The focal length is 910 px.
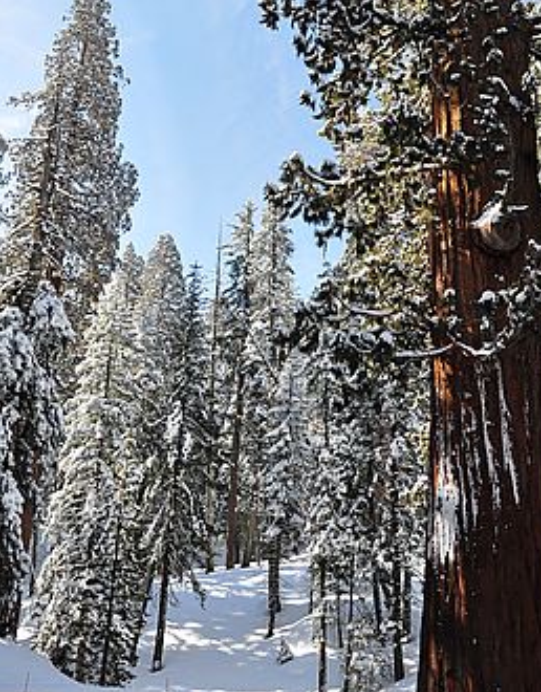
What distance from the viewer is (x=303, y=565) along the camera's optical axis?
5738 cm

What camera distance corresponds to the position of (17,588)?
32730mm

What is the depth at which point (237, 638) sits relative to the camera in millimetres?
47887

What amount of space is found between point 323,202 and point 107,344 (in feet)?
107

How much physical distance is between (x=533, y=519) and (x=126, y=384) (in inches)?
1360

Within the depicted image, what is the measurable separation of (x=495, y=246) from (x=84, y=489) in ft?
111

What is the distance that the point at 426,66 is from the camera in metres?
7.28

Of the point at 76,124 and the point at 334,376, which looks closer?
the point at 334,376

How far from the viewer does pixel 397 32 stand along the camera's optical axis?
700 centimetres

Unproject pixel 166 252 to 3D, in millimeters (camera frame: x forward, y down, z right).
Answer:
(66642, -6843, -7485)

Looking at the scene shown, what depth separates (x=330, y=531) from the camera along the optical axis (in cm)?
4052

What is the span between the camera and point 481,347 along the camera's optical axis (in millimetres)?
6486

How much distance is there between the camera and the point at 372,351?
6672 mm

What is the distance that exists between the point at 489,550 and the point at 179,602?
48.3 metres

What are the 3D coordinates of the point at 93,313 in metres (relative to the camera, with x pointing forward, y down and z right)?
(44.67, -1.63, -8.44)

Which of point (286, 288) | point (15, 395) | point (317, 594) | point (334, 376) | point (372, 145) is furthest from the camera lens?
point (286, 288)

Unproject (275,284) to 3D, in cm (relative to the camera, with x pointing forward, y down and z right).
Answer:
(5661, -388, 35)

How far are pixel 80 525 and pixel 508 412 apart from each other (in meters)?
33.4

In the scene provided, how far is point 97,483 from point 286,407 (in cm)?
1516

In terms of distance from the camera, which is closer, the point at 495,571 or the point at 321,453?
the point at 495,571

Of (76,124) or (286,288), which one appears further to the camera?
(286,288)

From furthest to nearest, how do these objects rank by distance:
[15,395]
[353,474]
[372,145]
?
[353,474] > [15,395] > [372,145]

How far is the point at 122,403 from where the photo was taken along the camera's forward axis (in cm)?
3985
